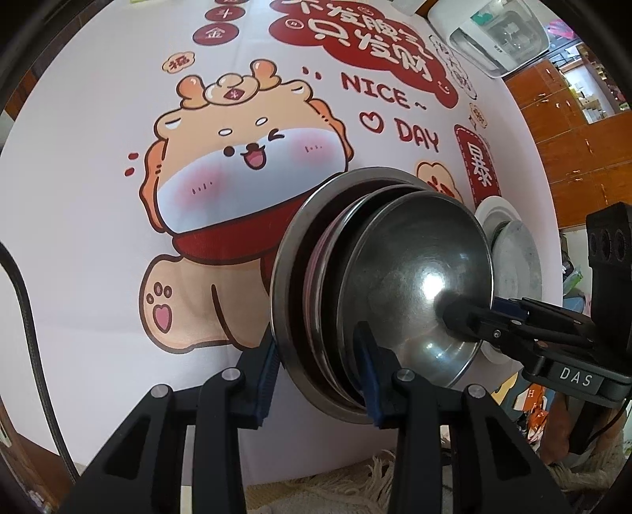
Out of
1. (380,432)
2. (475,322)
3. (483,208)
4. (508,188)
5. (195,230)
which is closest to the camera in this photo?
(475,322)

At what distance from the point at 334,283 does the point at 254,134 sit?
15.0 cm

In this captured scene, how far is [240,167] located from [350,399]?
171mm

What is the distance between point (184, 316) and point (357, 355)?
0.391 feet

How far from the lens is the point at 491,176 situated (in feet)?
0.933

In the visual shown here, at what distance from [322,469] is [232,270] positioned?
19.9 cm

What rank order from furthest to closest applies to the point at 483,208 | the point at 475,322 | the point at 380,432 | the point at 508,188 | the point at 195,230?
the point at 508,188
the point at 483,208
the point at 380,432
the point at 195,230
the point at 475,322

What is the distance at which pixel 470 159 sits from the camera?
268mm

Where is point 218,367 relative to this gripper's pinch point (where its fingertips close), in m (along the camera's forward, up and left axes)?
(0.023, -0.036, 0.068)

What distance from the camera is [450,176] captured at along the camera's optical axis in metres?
0.246

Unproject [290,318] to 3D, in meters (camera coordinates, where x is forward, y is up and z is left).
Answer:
(0.104, -0.022, 0.010)

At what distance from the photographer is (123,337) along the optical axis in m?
0.131

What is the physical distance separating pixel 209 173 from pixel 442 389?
0.191m

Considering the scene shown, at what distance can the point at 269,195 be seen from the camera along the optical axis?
174 millimetres

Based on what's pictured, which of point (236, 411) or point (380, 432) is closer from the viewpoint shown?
point (236, 411)

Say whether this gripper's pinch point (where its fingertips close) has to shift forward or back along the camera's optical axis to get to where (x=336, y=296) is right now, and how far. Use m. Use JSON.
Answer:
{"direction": "back", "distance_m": 0.037}

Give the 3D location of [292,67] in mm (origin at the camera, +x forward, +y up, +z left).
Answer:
(190, 209, 23)

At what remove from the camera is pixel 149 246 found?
143 mm

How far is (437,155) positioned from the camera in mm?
242

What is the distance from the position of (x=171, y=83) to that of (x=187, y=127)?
6.8 cm

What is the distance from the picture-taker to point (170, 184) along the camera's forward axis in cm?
15.0

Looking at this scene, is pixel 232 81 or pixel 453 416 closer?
pixel 453 416

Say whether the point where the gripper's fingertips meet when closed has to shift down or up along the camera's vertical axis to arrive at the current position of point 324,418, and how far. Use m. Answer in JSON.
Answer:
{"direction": "down", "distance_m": 0.090}

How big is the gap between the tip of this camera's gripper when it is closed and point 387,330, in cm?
4.3

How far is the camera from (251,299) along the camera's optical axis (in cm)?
16.5

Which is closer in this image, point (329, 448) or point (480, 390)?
point (480, 390)

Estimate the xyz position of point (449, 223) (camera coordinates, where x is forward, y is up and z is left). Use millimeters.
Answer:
(123, 25, -77)
